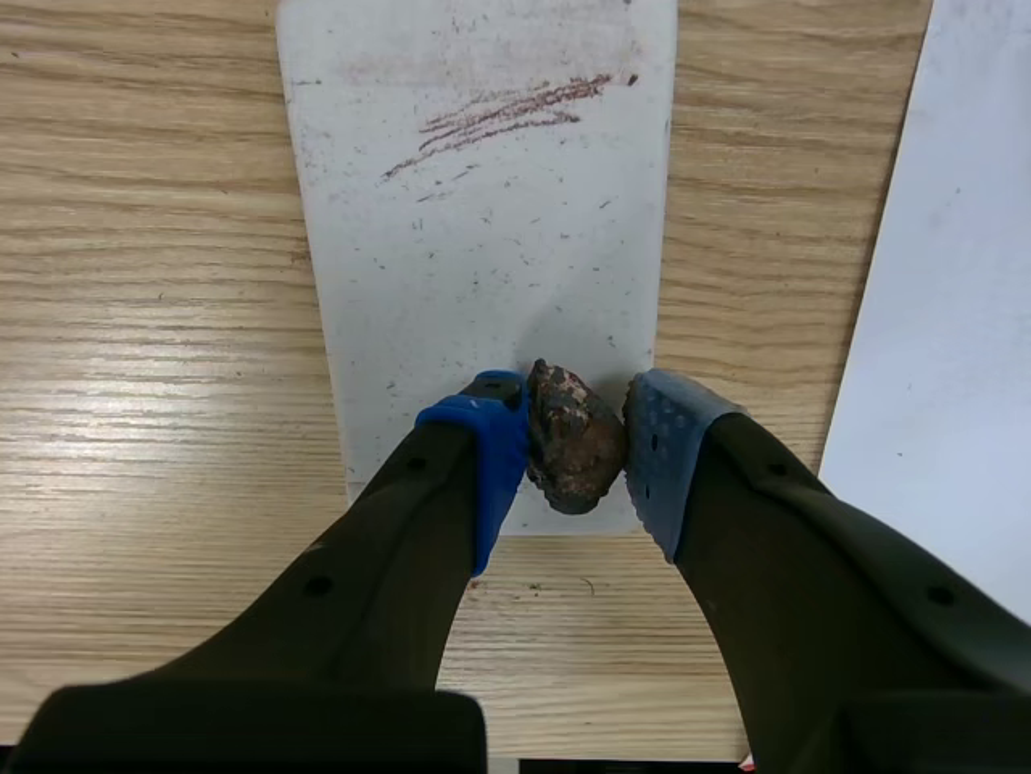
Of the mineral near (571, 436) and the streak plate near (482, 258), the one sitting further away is the mineral.
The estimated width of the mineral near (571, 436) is 2.1 centimetres.
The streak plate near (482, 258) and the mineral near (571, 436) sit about 4.4 centimetres from each other.
